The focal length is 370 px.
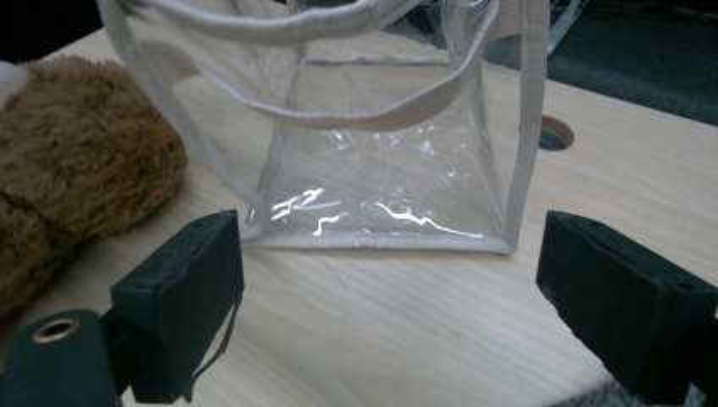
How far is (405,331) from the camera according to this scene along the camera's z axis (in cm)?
23.4

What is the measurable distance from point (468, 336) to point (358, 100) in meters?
0.247

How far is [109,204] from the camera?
234mm

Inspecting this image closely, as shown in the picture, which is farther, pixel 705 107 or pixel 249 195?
pixel 705 107

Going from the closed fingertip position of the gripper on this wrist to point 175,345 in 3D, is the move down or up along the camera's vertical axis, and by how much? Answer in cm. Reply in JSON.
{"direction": "down", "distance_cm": 1.9}

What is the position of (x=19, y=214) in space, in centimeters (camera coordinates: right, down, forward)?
(-19.8, 0.7, 21.3)

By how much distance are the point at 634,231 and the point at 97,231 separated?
0.387 meters

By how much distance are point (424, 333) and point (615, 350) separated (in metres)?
0.170

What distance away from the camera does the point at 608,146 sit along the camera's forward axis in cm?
32.9

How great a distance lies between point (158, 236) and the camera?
0.282m

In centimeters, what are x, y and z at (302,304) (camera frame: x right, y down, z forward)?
(-3.7, 6.8, 24.6)

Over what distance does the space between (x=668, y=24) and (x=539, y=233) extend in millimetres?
2040

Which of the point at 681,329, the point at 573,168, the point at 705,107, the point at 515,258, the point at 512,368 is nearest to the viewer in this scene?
the point at 681,329

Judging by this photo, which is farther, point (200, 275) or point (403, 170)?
point (403, 170)

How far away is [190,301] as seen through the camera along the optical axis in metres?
0.070

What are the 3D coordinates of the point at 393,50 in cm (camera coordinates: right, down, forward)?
(4.2, -17.9, 43.0)

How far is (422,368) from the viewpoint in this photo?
0.722ft

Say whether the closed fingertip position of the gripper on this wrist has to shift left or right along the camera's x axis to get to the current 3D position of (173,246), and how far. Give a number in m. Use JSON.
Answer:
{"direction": "left", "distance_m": 0.047}

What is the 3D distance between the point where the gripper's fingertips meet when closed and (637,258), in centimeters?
6.2

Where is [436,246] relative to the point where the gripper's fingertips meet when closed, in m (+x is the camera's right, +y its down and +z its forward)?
(0.048, 0.025, 0.156)

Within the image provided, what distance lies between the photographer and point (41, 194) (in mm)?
211

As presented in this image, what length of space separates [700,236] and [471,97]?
0.218 metres

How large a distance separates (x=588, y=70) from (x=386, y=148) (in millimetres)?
1515

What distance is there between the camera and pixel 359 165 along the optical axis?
32.0 cm

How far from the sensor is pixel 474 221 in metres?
0.282

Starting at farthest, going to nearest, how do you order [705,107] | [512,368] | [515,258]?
[705,107] → [515,258] → [512,368]

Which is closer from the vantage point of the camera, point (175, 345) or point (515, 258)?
point (175, 345)
